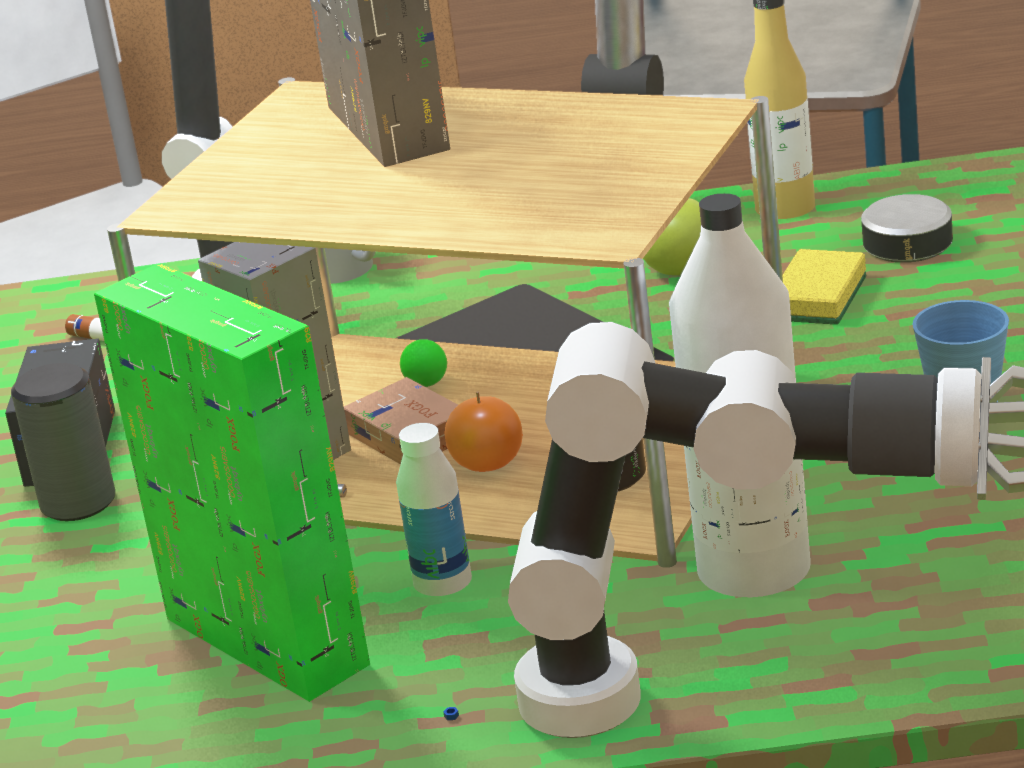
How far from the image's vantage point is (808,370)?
7.331ft

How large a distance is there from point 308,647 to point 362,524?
24.1cm

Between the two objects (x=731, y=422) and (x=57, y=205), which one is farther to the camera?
(x=57, y=205)

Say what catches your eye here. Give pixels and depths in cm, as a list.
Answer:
- bottle (705, 330): 182.9 cm

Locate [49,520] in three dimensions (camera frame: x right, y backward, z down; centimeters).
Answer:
(-39.5, -216.8, 11.6)

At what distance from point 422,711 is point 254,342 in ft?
0.999

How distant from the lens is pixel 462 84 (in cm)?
496.2

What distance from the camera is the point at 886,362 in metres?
2.230

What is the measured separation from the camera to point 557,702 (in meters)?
1.789

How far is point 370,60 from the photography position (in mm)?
2035

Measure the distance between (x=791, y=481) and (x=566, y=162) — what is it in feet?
1.089

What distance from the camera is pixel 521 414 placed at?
221.7 cm

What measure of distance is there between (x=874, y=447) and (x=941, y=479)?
0.164 feet

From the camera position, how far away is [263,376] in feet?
5.786

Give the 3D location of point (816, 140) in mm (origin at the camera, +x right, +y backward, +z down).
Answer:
(541, -4514, -433)

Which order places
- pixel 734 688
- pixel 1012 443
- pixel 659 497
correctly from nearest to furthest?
pixel 1012 443, pixel 734 688, pixel 659 497

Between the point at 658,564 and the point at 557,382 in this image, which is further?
the point at 658,564

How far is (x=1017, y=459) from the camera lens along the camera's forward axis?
2.060m
